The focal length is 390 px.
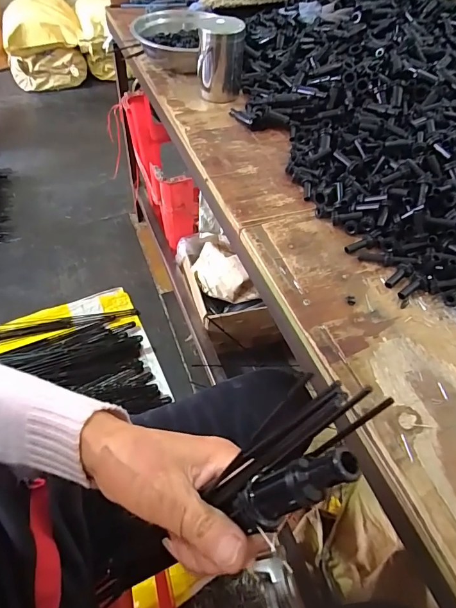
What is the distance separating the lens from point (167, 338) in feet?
3.97

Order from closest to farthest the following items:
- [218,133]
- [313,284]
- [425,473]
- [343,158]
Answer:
[425,473]
[313,284]
[343,158]
[218,133]

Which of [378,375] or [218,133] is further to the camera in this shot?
[218,133]

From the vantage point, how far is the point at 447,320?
435 mm

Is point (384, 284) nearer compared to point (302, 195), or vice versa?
point (384, 284)

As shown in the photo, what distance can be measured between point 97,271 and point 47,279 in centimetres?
16.9

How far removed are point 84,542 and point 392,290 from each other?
40.4 cm

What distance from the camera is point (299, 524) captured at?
0.92 metres

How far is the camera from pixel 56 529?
0.38 meters

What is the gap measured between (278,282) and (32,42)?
84.75 inches

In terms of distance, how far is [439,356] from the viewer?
1.345 ft

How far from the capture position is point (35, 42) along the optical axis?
1789mm

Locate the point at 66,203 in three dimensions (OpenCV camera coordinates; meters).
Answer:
(-0.675, -0.423, 1.542)

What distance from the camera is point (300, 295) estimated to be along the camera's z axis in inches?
17.24

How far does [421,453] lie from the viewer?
35.2cm

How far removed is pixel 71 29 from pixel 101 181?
95.0 centimetres

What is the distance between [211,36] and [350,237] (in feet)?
1.32

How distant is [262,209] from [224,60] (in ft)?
1.04

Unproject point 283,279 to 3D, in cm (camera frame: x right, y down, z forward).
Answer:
(6.3, -3.0, 44.7)

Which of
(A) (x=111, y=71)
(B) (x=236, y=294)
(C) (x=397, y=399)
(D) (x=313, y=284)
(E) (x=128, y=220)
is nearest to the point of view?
(C) (x=397, y=399)

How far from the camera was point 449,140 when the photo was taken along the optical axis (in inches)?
19.48

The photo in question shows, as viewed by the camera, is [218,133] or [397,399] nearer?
[397,399]

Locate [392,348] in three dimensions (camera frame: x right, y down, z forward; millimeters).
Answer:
(169, 43, 412)
